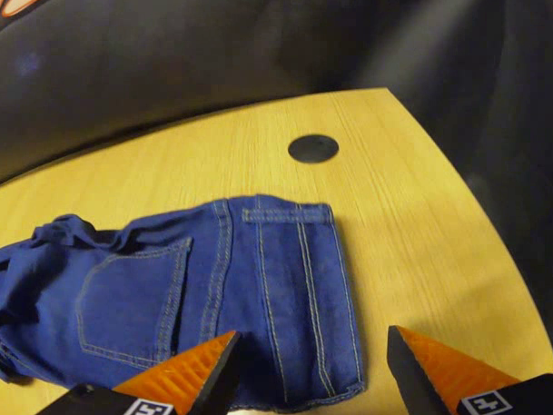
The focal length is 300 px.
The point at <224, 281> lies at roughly 0.198 m from the camera.
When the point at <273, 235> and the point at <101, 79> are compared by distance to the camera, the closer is the point at <273, 235>.
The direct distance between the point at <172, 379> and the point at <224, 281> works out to 0.106 m.
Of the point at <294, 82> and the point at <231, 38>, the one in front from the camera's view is the point at <231, 38>.
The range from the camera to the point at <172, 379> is 0.094 m.
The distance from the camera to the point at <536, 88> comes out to 0.316 m.
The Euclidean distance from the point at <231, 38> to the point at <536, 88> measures 0.515 m.
